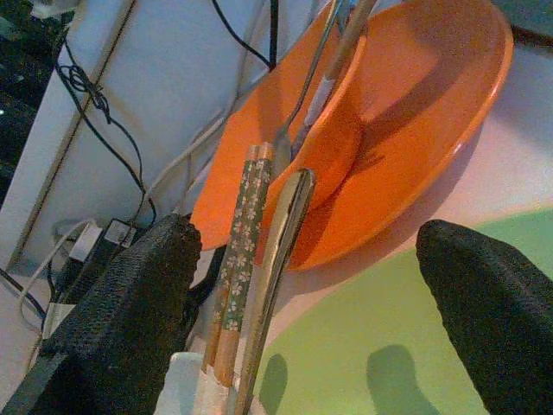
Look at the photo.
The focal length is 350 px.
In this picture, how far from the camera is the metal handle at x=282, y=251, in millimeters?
116
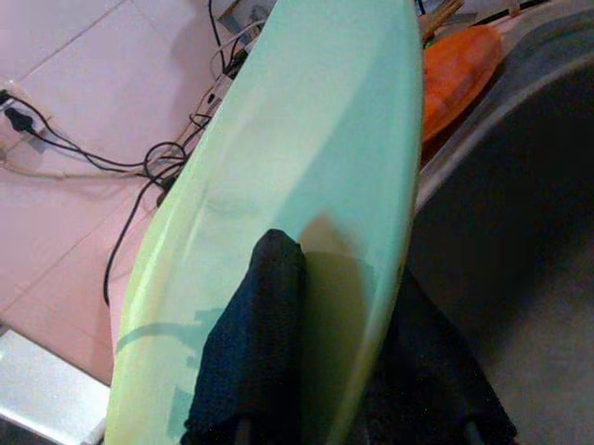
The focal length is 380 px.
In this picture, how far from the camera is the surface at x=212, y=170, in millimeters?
216
